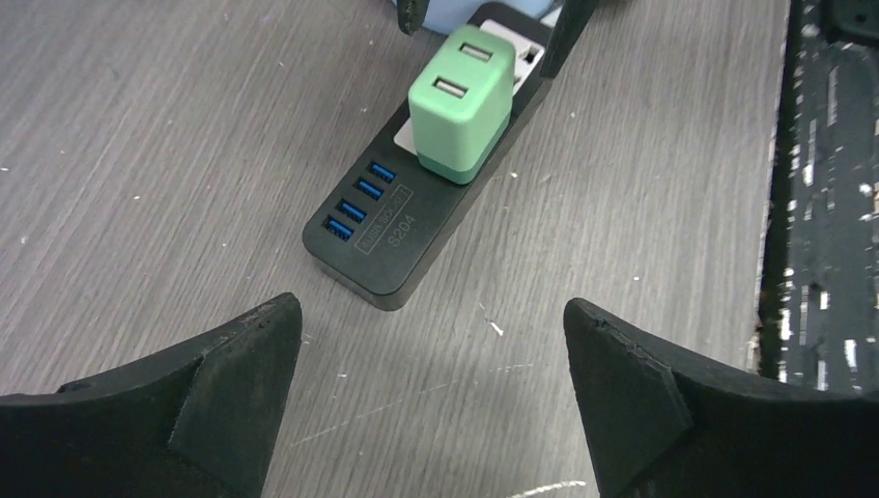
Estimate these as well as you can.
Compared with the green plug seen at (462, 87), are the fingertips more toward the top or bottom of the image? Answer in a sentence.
The fingertips are nearer the bottom of the image than the green plug seen at (462, 87).

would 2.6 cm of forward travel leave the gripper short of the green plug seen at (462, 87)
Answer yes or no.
Yes

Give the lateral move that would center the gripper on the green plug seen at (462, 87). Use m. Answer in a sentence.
In the left-right direction, the green plug seen at (462, 87) is displaced from the claw by 0.011 m to the right.

